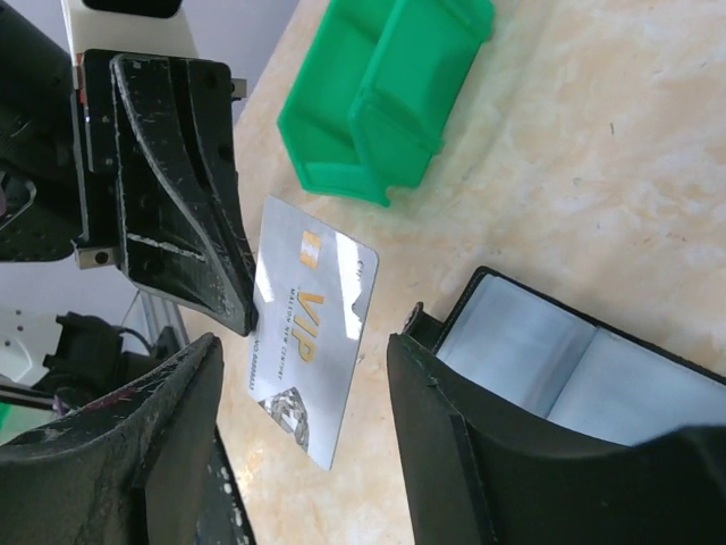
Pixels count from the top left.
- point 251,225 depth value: 567 millimetres
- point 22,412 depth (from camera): 972 millimetres
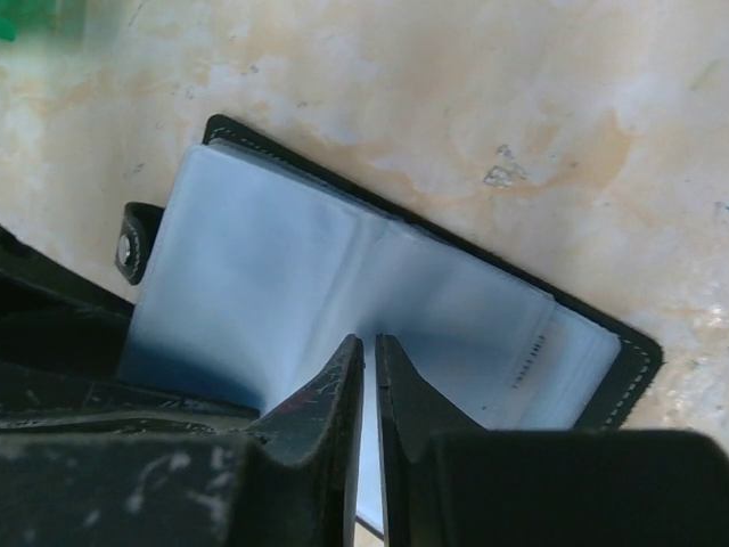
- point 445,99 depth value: 142 millimetres
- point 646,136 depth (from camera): 123 millimetres
